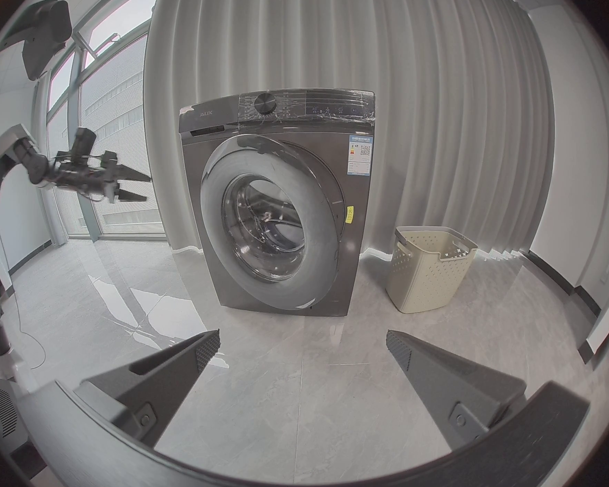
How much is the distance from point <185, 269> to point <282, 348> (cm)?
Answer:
84.9
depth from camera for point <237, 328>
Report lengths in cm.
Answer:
68.8
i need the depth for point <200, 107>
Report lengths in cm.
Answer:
39.9
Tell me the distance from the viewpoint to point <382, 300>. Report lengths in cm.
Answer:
84.6
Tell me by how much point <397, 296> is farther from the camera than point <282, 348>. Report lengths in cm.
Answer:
15.5
